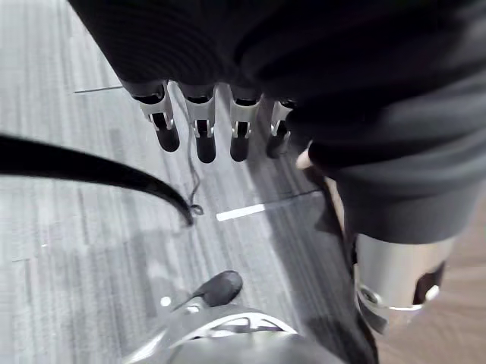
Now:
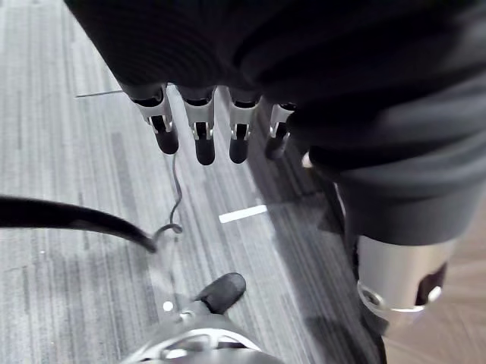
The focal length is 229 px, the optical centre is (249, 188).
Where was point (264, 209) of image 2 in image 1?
[262, 208]
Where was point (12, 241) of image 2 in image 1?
[14, 234]
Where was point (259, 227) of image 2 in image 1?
[256, 226]
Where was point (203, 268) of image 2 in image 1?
[201, 266]
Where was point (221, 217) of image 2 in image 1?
[218, 215]
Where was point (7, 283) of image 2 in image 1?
[10, 276]
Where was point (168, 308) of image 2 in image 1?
[166, 303]
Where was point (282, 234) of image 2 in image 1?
[279, 234]
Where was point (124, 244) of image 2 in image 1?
[124, 240]
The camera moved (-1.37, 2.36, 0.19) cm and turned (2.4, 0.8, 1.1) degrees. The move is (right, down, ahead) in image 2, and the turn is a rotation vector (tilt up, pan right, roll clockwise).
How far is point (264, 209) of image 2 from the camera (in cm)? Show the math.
Same point in image 1: (262, 208)
Lens distortion: small
With the camera's turn undone = (262, 208) rotated by (-2.4, -0.8, -1.1) degrees = (259, 217)
Parallax in y = 217 - 209 = 8 px, too small to triangulate
Depth by eye ≈ 64.0 cm
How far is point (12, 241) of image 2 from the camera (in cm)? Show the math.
Same point in image 1: (14, 234)
Lens distortion: small
With the camera's turn undone = (14, 234) rotated by (-2.4, -0.8, -1.1) degrees = (6, 249)
Parallax in y = 249 - 241 = 8 px, too small to triangulate
Depth by eye ≈ 52.0 cm
